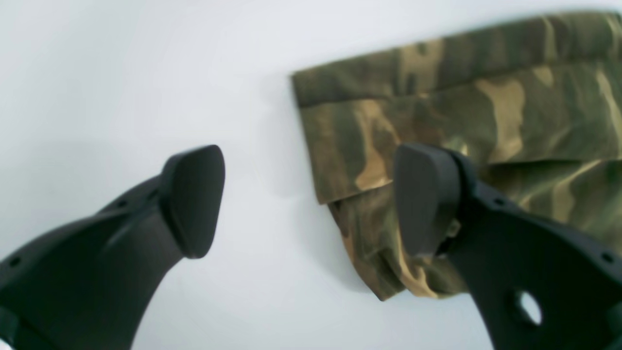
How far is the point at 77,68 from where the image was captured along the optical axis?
0.177 metres

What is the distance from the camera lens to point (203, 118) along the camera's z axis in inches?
7.05

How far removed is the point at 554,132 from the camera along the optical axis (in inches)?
6.30

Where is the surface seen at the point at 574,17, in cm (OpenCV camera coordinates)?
(16.2, -10.0, 16.1)

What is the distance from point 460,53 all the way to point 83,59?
25.2cm

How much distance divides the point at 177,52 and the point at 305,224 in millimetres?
144

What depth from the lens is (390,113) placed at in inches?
7.12

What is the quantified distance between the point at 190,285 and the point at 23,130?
0.544 feet

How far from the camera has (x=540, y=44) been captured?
16.8cm

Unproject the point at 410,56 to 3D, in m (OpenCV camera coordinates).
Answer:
(0.063, -0.080, 0.175)

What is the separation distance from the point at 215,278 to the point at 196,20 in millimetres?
179

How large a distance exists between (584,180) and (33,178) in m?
0.393

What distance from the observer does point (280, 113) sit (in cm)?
18.0

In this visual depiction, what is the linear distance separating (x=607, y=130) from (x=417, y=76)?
4.54 inches

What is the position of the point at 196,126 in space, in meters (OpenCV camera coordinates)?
(-0.082, -0.035, 0.180)

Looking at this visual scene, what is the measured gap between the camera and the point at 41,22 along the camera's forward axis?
17.4 centimetres

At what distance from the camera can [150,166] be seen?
0.185 metres

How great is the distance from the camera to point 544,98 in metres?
0.163
